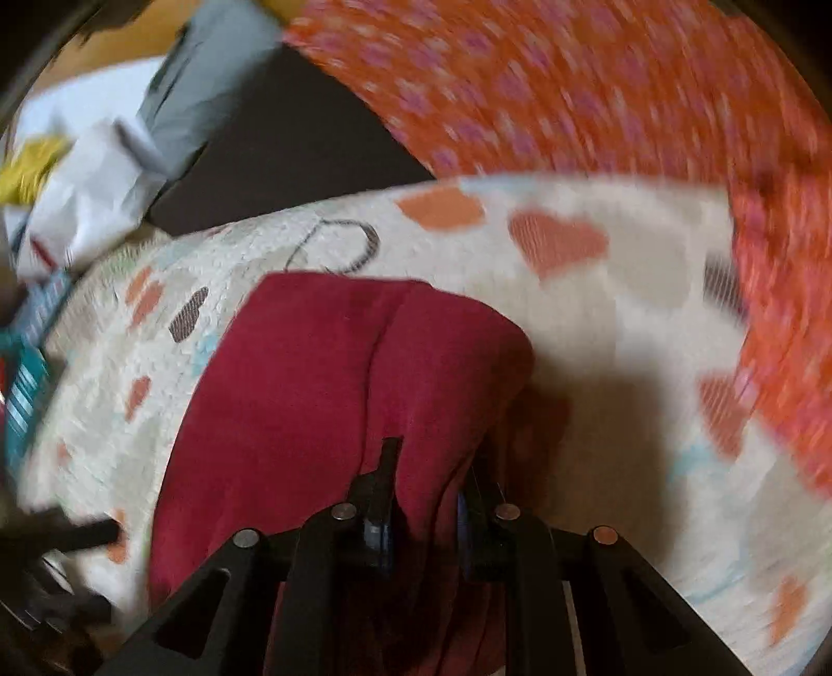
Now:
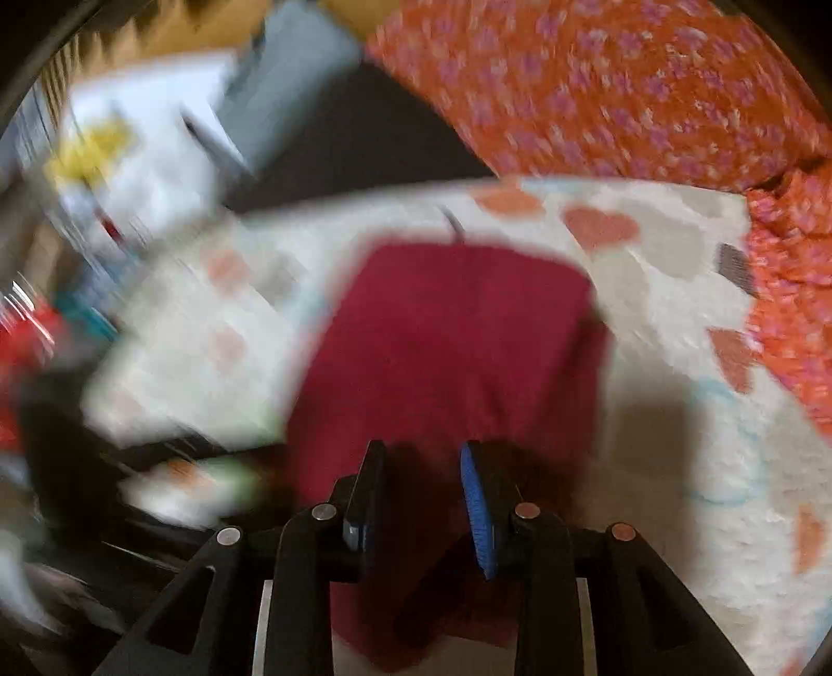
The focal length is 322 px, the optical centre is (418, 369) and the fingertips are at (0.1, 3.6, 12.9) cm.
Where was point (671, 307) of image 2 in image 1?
[649, 349]
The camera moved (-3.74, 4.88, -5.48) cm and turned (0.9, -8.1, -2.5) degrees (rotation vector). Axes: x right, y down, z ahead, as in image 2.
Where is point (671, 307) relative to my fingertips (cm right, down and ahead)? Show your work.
In image 1: (649, 349)
Lens distortion: too large to triangulate
Depth ≈ 20.4 cm
Right of the camera ≈ 21.2 cm
Down from the camera ≈ -5.2 cm
Offset = (right, down, depth) - fingertips = (21.2, -5.2, 20.4) - (0.1, 3.6, 12.9) = (21.1, -8.8, 7.5) cm
Between the fingers? no
